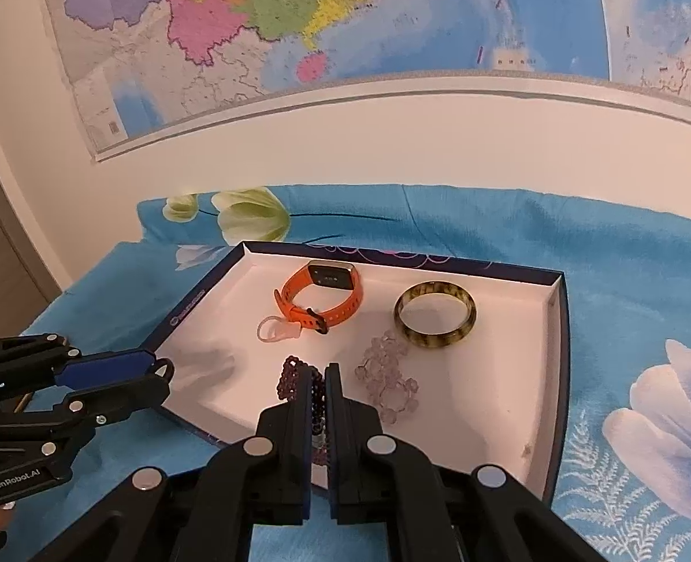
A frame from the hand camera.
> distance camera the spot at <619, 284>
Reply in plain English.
The spot at <619, 284> has a depth from the camera of 9.4 in.
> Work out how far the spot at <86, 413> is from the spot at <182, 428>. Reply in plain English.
The Euclidean distance from the spot at <86, 413> to the spot at <182, 428> measures 4.4 in.
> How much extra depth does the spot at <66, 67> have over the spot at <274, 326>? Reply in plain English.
Depth-wise, the spot at <66, 67> exceeds the spot at <274, 326> by 4.9 in.
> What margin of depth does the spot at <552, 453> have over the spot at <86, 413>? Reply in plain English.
Subtracting the depth of the spot at <86, 413> from that of the spot at <552, 453> gives 0.9 in.
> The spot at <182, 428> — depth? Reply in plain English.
The spot at <182, 428> appears at a camera distance of 8.6 in.
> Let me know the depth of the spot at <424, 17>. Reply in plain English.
The z-distance from the camera to the spot at <424, 17> is 9.2 in.
